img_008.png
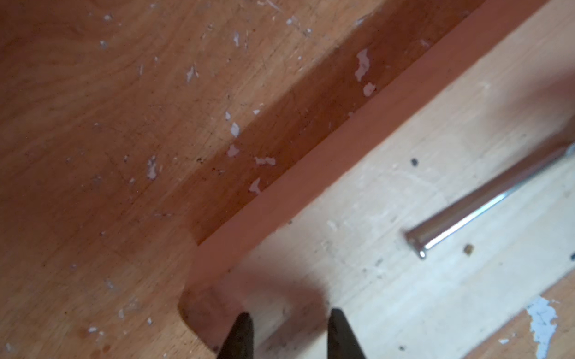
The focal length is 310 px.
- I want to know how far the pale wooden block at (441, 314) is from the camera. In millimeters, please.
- The camera is 106 mm from the pale wooden block at (441, 314).
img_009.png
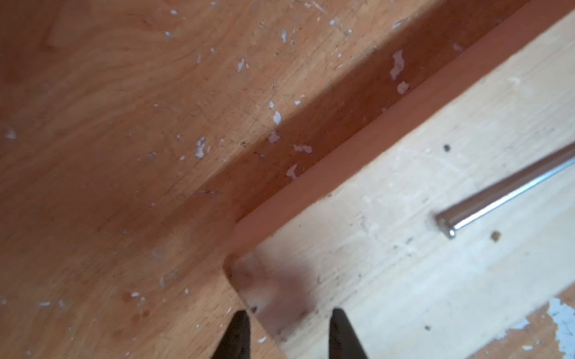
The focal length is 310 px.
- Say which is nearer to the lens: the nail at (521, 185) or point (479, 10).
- Closer: the nail at (521, 185)
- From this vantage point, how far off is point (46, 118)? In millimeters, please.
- About 133 mm from the camera.
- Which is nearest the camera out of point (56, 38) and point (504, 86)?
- The closer one is point (504, 86).
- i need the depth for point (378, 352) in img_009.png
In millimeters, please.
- It's roughly 117 mm from the lens.
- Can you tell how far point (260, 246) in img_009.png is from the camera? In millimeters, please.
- 107 mm.
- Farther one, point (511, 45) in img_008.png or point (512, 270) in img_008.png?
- Point (512, 270) in img_008.png is further.
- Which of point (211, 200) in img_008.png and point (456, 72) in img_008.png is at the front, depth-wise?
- That's point (456, 72) in img_008.png.
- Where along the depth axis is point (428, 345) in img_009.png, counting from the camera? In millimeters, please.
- About 118 mm.
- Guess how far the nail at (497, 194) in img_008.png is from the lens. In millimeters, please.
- Around 95 mm.
